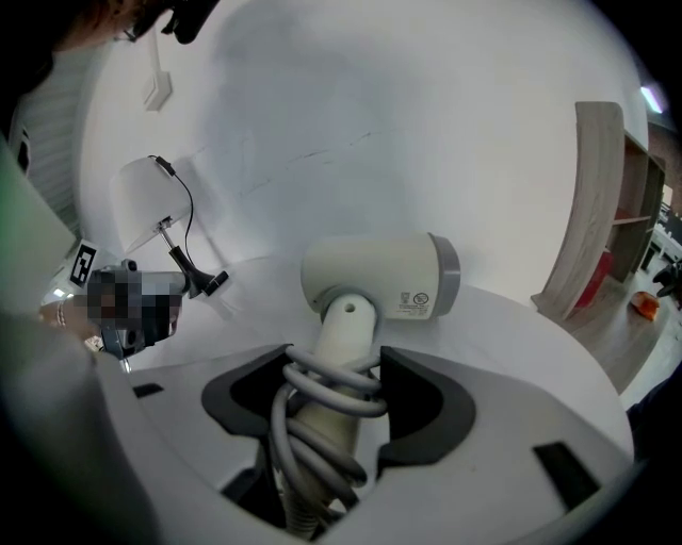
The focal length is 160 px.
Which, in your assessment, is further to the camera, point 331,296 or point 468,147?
point 468,147

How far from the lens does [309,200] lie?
0.311 metres

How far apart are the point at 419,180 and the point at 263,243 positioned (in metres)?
0.375

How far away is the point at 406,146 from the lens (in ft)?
0.755

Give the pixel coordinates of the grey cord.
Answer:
(331,389)

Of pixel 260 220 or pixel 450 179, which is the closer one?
pixel 450 179

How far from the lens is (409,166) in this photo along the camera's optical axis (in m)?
0.249

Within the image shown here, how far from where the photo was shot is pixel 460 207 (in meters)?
0.271

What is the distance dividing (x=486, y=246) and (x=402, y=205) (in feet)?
0.774

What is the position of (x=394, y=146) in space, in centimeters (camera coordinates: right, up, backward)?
(9.4, 21.4, -23.3)

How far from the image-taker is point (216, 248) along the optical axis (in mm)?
418

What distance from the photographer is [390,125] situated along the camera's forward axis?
8.41 inches

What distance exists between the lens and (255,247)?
1.296 ft

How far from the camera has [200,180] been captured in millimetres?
300

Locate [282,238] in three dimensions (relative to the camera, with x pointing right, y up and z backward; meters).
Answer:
(-0.139, 0.072, -0.370)

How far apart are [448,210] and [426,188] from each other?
0.211ft

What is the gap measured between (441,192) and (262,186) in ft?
1.193

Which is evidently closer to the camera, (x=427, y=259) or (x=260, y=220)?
(x=427, y=259)
